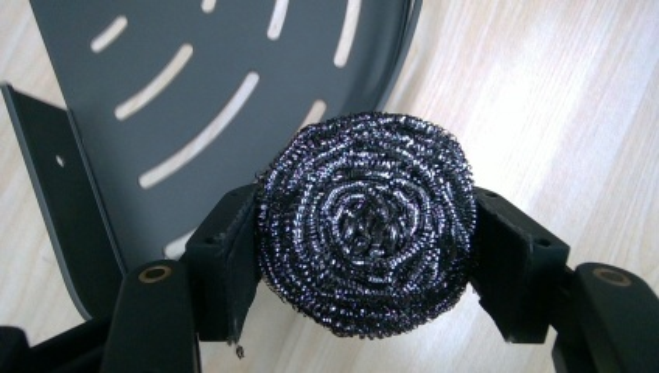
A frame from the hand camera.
Of the two, the round steel-wool scourer @ [366, 226] and the dark fan-shaped corner shelf @ [193, 94], the farther is the dark fan-shaped corner shelf.
The point at [431, 291] lies at a distance from the round steel-wool scourer @ [366, 226] of about 1 in.
In this image, the depth of the point at [278, 70] is roughly 7 in.
The z-distance from the camera to the point at [187, 118] is 7 in.
